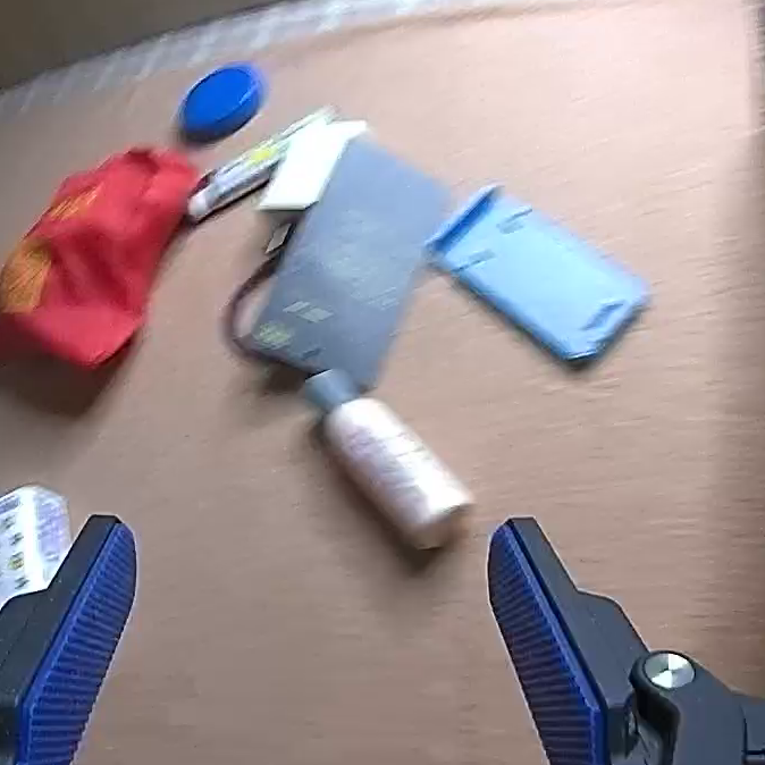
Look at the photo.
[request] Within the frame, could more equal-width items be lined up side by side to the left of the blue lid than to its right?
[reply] no
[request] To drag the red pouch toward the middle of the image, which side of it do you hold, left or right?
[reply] right
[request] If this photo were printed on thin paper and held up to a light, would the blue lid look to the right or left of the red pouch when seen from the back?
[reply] left
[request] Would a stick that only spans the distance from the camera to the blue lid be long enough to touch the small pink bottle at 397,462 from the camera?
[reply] yes
